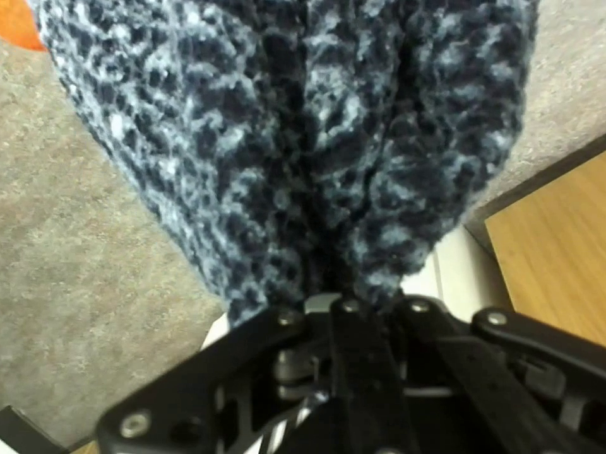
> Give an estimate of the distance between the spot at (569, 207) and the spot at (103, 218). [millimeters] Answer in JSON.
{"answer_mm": 1360}
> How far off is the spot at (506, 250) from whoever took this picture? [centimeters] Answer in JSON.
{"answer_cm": 112.8}
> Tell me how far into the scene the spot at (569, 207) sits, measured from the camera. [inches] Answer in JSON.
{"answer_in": 43.1}
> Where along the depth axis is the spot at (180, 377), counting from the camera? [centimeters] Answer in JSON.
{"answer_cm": 9.6}
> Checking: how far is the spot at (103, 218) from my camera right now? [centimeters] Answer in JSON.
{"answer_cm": 154.5}
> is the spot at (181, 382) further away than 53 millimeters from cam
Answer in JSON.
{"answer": true}
